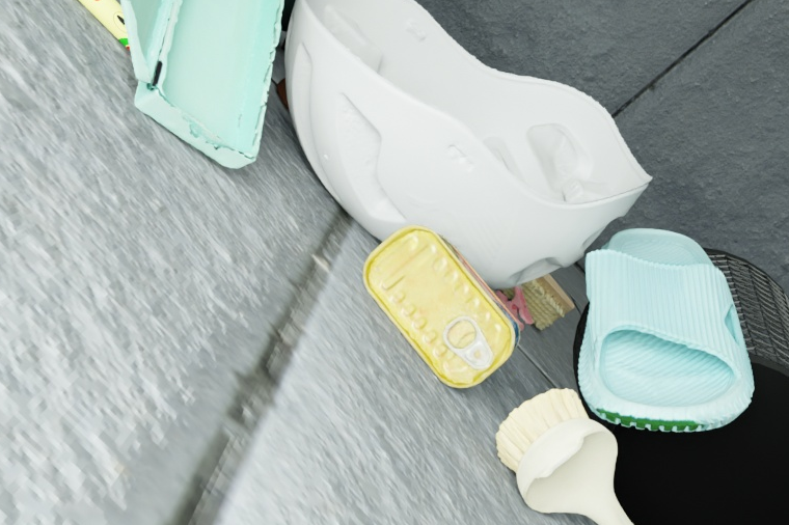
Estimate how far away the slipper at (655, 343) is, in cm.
66.6
